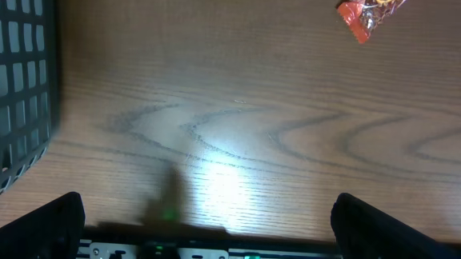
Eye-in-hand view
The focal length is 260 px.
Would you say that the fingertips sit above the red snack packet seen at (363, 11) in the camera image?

no

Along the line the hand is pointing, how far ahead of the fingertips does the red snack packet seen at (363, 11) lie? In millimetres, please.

about 249 millimetres

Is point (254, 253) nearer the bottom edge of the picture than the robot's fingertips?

yes

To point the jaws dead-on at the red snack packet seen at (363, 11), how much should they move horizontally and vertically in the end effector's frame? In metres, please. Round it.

right by 0.18 metres, then up by 0.05 metres

